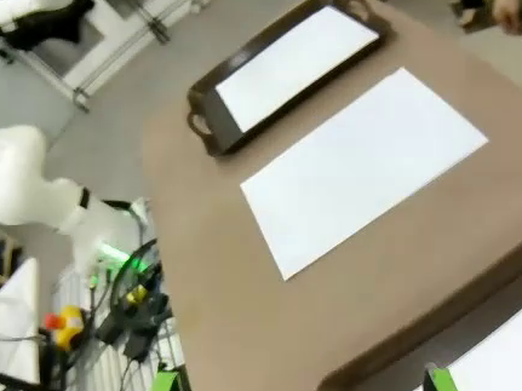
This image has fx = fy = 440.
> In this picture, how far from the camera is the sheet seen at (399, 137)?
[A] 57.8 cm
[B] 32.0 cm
A
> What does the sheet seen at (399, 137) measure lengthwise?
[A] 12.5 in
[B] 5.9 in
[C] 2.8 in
A
